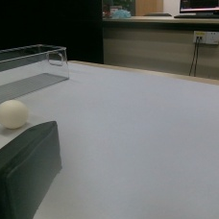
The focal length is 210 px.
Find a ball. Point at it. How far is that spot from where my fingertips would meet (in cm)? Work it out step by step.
Where the fingertips would meet: pixel (154, 127), depth ≈ 11.2 cm
Ball: pixel (12, 113), depth ≈ 28.0 cm
Ahead = object depth - fingertip depth = 28.0 - 11.2 = 16.8 cm
Right of the fingertips ≈ -17.9 cm
Down from the fingertips ≈ -0.8 cm
Total distance = √(ahead² + right² + down²) = √(16.8² + (-17.9)² + (-0.8)²) = 24.6 cm
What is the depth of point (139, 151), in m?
0.25
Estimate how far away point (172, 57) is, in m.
1.65
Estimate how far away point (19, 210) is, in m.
0.06
